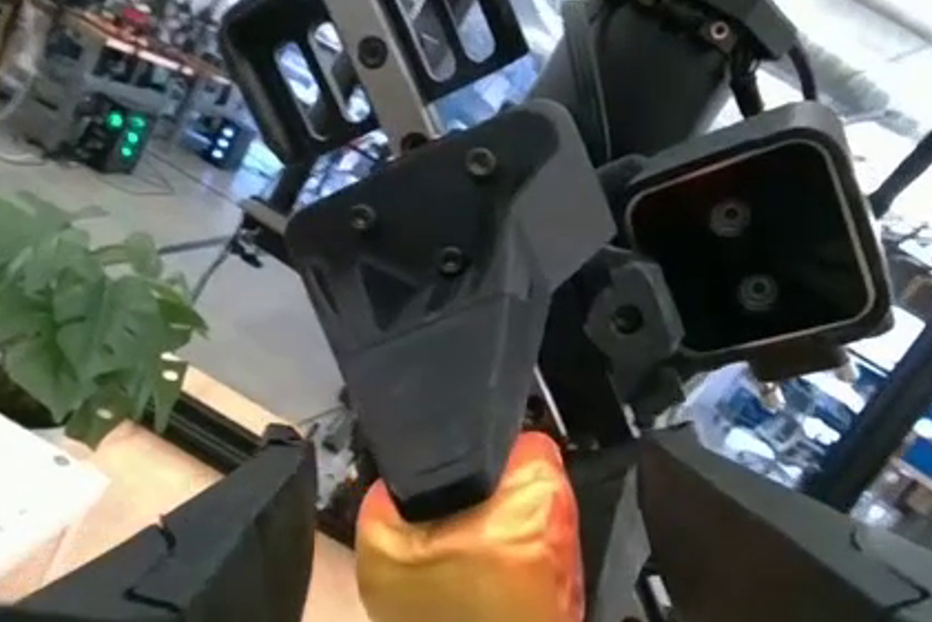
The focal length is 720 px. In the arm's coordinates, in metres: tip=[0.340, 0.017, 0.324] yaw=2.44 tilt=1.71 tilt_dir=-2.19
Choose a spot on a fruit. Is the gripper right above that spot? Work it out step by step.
Fruit: at (470, 556)
Spot straight below the gripper: (474, 455)
Error right in the image ≈ 0.000 m
Error up in the image ≈ -0.025 m
Image right, in the arm's axes = (cos(yaw), sin(yaw)) = (cos(2.44), sin(2.44)) = (-0.764, 0.645)
Image up, in the arm's axes = (-sin(yaw), cos(yaw)) = (-0.645, -0.764)
Move = error right × image right + error up × image up = 0.000 × (-0.764, 0.645) + (-0.025) × (-0.645, -0.764) = (0.016, 0.019) m
New position = tip + move = (0.340, 0.017) + (0.016, 0.019) = (0.356, 0.036) m
Distance to move = √(0.016² + 0.019²) = 0.025 m
Lined up (within 0.02 m)? 0.025 ≥ 0.02, so no
